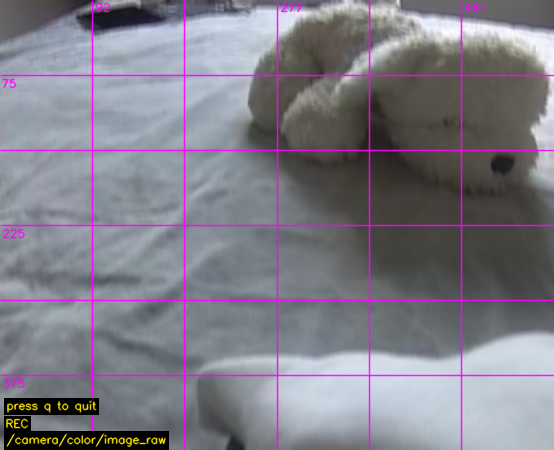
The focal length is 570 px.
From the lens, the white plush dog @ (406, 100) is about thirty-eight centimetres away.
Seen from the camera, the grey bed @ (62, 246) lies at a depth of thirty-two centimetres.
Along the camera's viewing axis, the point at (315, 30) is fifty centimetres out.
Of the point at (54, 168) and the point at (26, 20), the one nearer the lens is the point at (54, 168).
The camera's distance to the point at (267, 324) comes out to twenty-five centimetres.
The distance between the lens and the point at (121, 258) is thirty centimetres.
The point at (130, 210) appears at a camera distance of thirty-six centimetres.
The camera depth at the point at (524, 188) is thirty-nine centimetres.
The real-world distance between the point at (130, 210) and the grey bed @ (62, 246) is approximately six centimetres.
